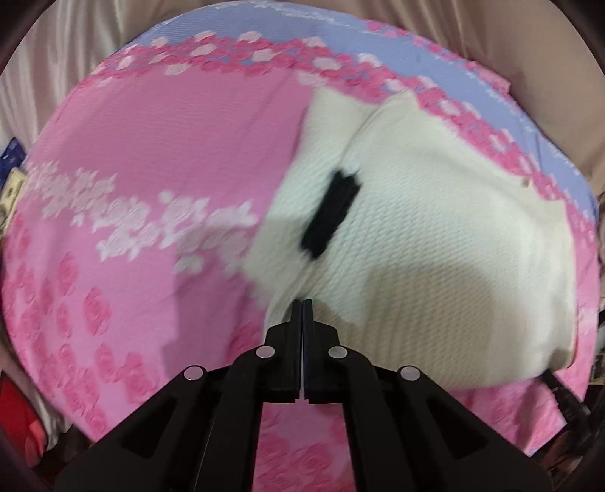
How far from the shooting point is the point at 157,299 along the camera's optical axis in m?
0.133

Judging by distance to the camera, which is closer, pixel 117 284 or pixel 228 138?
pixel 117 284

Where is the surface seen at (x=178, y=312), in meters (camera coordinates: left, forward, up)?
(0.080, 0.133, -0.043)

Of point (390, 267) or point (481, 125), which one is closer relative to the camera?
point (390, 267)

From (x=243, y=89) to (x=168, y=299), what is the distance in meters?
0.213

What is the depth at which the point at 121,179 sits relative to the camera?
0.157m

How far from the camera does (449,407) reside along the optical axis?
47 mm

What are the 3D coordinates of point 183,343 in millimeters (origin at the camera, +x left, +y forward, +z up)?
(76, 127, -62)

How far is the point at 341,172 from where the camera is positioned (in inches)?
5.67

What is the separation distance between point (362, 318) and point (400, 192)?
3.59 inches

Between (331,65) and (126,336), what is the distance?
1.167 ft

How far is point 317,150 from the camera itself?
5.99 inches

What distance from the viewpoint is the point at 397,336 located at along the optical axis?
126mm

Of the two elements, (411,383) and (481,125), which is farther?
(481,125)

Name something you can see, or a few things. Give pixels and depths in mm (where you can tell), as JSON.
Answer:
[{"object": "small cream knit garment", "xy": [434, 235], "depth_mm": 145}, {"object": "black band", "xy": [330, 212]}]

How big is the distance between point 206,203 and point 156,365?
122 mm

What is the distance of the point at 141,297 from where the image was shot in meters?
0.132

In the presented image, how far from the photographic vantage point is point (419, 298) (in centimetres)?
13.2
